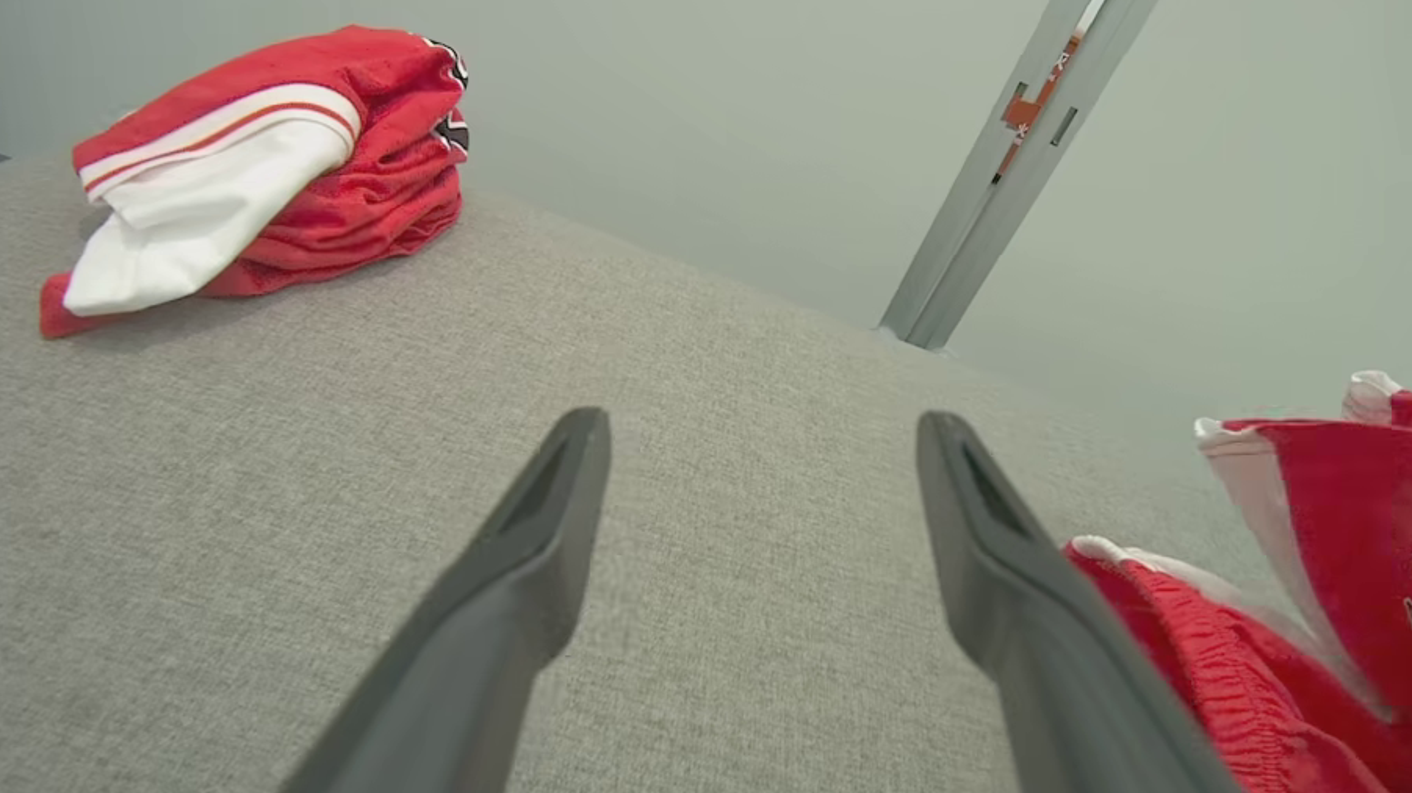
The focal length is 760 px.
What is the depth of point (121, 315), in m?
0.260
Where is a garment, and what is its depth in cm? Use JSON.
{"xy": [271, 177], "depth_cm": 27.2}
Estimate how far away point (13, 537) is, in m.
0.190
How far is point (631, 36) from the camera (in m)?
0.664
